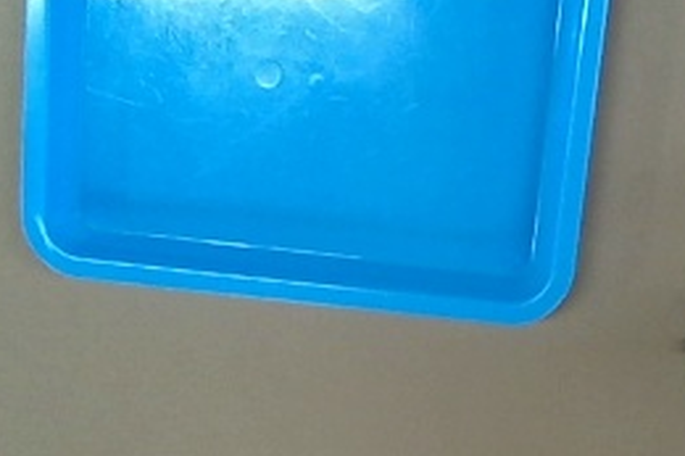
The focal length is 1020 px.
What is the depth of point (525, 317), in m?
0.614
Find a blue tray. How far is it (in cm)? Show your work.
Location: (317, 59)
Edge pixels: (28, 42), (594, 101)
Size in the image = sqrt((594 - 28)**2 + (101 - 42)**2) = 569 px
True size ~ 33.0 cm
Distance from the camera = focal length * true size / size in the image = 1020 * 33.0 / 569 = 59.2 cm
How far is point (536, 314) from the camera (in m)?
0.614
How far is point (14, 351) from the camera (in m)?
0.654
